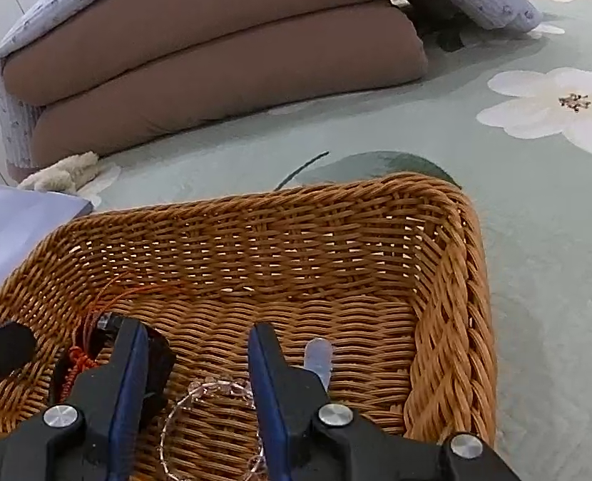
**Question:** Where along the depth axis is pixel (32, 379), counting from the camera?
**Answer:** About 24.1 centimeters from the camera.

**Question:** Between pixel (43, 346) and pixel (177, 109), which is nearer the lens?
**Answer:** Pixel (43, 346), it seems.

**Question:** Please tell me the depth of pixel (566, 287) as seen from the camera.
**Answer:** The camera is 21.1 centimeters from pixel (566, 287).

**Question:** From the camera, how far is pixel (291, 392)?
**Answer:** Depth: 9.2 centimeters.

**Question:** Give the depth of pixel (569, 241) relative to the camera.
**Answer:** That's 23.4 centimeters.

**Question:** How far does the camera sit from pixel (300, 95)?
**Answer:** 52.2 centimeters or so.

